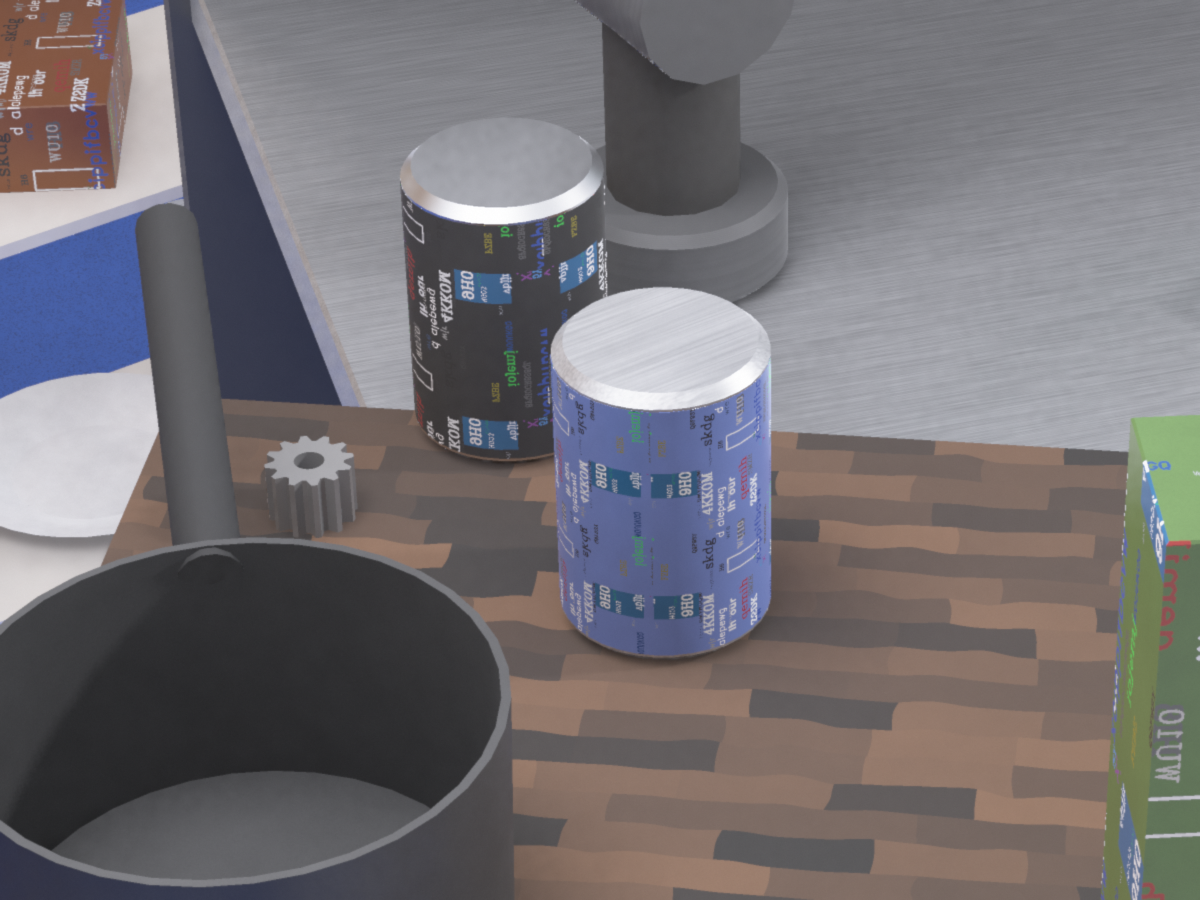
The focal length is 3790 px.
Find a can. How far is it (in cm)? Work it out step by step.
Location: (663, 471)
Edge pixels: (661, 288), (661, 659)
Span in pixels = 659 - 288 = 371 px
Physical span ≈ 12.7 cm
Distance from the camera = focal length × physical span / span in pixels = 3790 × 12.7 / 371 = 129.7 cm
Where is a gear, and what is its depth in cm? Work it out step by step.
Location: (311, 486)
Edge pixels: (267, 490), (355, 483)
Span in pixels = √((355 - 267)² + (490 - 483)²) = 88 px
Physical span ≈ 3.2 cm
Distance from the camera = focal length × physical span / span in pixels = 3790 × 3.2 / 88 = 137.8 cm
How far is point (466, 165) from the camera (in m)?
1.373
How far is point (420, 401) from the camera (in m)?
1.414
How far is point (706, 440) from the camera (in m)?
1.254
